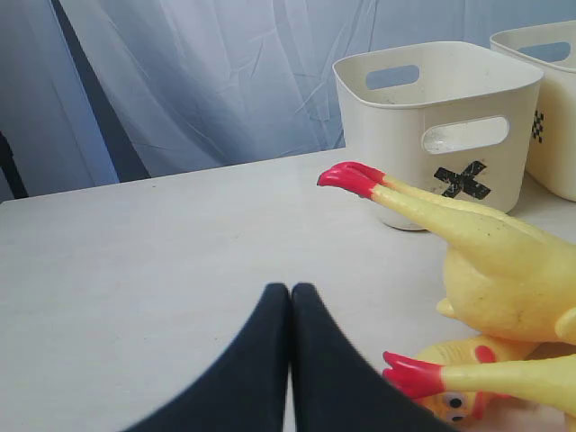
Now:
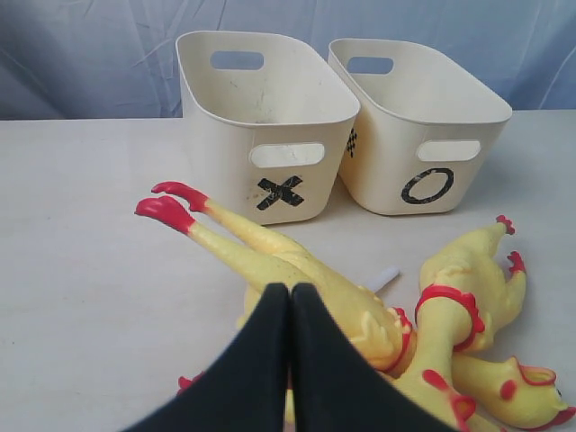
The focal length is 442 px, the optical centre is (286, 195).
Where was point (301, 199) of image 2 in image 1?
[488, 190]
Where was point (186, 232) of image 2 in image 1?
[369, 195]
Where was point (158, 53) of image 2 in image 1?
[315, 97]
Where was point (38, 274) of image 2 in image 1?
[232, 282]
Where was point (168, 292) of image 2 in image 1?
[353, 293]
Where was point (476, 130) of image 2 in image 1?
out of view
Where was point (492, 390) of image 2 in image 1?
out of view
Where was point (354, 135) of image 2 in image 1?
[539, 116]
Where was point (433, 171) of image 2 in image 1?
out of view
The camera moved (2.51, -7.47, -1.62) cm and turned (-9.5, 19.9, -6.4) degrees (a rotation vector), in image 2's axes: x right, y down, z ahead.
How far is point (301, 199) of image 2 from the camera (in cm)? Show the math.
Match in image 1: (488, 190)
Lens distortion: small
With the camera's turn undone = (488, 190) rotated by (9.5, -19.9, 6.4) degrees = (327, 132)
Disparity in y = 132 − 199 = -67 px
Pixels from centre = 132 − 195 = -63 px
Depth = (focal length × move down − pixels from centre × move ahead) / disparity = (442 × (-7.47) − (-63) × (-1.62)) / (-67) = (-3301.74 − 102.06) / (-67) = -3403.8 / (-67) = 50.8 cm
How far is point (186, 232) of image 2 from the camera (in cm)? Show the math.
Match in image 1: (369, 195)
Lens distortion: small
With the camera's turn undone = (369, 195) rotated by (9.5, -19.9, 6.4) degrees = (218, 121)
Disparity in y = 121 − 232 = -111 px
Pixels from centre = 121 − 195 = -74 px
Depth = (focal length × move down − pixels from centre × move ahead) / disparity = (442 × (-7.47) − (-74) × (-1.62)) / (-111) = (-3301.74 − 119.88) / (-111) = -3421.62 / (-111) = 30.8 cm
